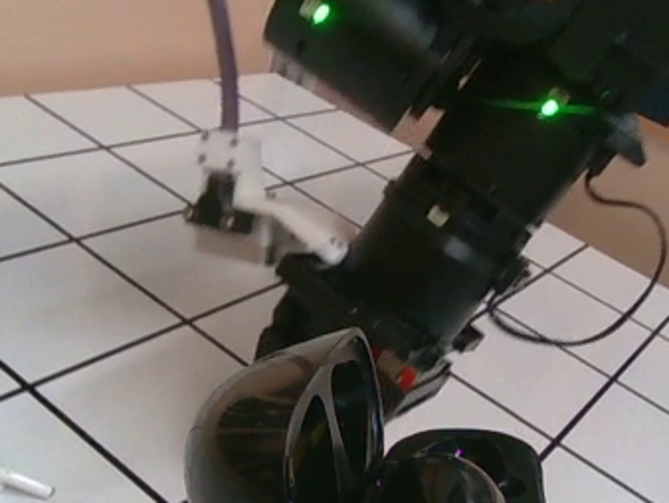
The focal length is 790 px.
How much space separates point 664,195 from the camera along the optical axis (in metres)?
0.714

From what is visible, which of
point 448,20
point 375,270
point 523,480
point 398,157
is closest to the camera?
point 523,480

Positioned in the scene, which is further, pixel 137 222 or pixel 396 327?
pixel 137 222

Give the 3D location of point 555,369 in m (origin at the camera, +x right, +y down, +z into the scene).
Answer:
(0.147, 0.078, 0.505)

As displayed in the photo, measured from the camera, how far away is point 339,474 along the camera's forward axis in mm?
84

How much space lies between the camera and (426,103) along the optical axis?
11.26 inches

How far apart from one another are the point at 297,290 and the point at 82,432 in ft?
0.474

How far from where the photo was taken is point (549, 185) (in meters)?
0.284

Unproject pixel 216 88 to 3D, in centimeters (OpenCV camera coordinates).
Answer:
(-11.3, -15.7, 80.0)

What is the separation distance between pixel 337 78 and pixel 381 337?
94 millimetres

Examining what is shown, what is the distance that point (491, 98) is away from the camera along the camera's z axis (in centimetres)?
28.2

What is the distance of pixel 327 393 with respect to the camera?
88 millimetres

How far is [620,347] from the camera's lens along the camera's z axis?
0.554 metres

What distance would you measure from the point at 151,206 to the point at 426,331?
12.36 inches

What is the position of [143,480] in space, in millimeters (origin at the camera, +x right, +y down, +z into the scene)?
(-84, 101, 346)

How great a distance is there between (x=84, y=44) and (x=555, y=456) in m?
0.527

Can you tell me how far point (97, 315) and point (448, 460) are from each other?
391 millimetres

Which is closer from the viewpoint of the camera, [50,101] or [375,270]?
[375,270]

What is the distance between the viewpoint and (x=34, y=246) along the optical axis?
48.5cm

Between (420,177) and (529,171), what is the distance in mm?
42

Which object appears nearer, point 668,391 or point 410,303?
point 410,303

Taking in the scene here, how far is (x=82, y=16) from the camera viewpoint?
2.289 ft

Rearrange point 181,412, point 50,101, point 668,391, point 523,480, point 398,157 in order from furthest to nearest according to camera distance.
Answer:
point 398,157
point 50,101
point 668,391
point 181,412
point 523,480
